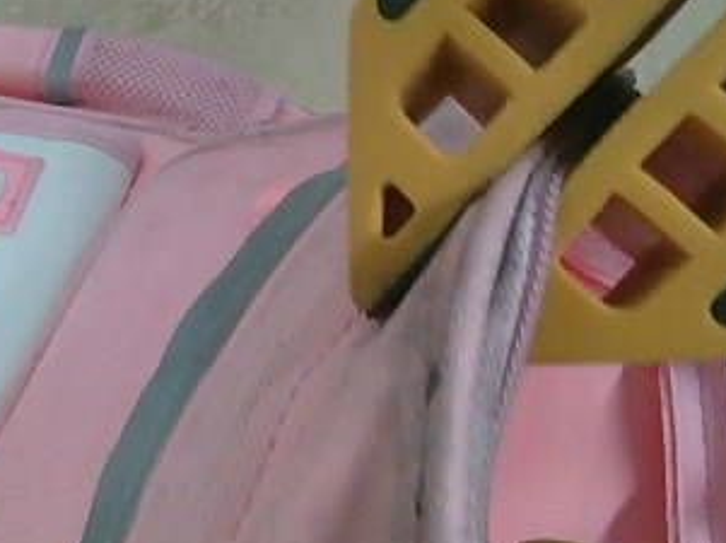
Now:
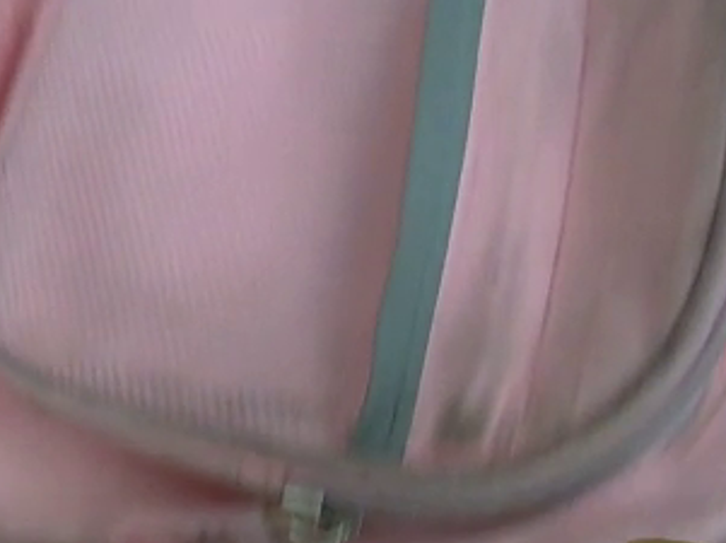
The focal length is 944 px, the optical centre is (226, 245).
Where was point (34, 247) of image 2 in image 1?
out of view
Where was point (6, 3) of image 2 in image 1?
out of view
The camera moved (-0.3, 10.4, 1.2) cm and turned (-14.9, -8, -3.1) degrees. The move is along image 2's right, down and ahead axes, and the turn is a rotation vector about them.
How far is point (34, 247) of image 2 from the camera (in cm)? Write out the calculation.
Match in image 1: out of view, so can't triangulate
Estimated depth ≈ 18.2 cm
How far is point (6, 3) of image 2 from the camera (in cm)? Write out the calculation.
Match in image 1: out of view, so can't triangulate
Estimated depth ≈ 20.8 cm
